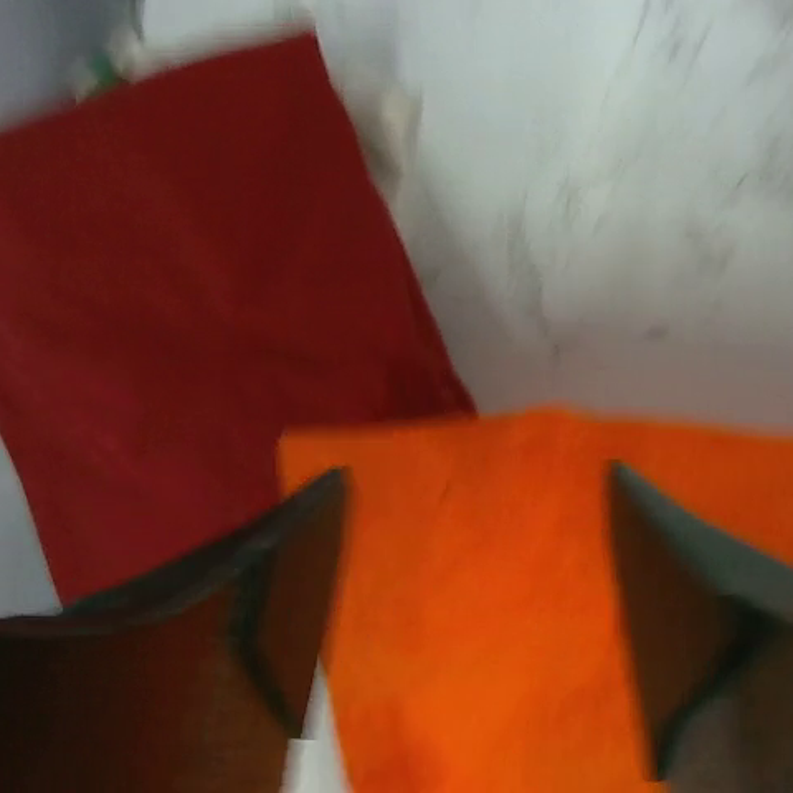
How far off are the gripper fingertips from the orange cloth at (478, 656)?
A. 0.092 m
B. 0.134 m
B.
